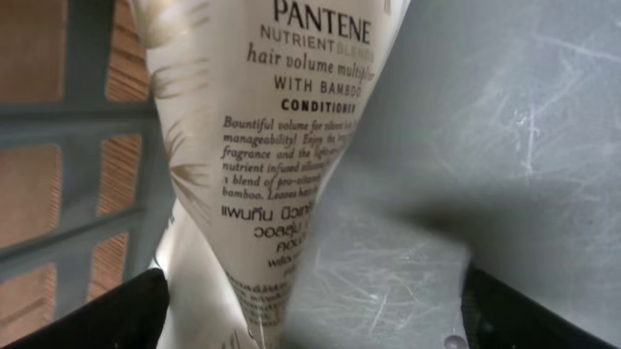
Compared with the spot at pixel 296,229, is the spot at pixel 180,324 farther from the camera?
Yes
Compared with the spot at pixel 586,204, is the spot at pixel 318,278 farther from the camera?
Yes
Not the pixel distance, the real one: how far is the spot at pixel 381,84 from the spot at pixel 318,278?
Roughly 70 millimetres
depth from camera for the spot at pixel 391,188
Roughly 97 millimetres
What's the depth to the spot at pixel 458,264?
Roughly 97 millimetres
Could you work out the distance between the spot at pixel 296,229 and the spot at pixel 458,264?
Roughly 61 millimetres
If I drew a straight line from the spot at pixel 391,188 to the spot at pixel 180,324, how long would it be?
Roughly 73 millimetres
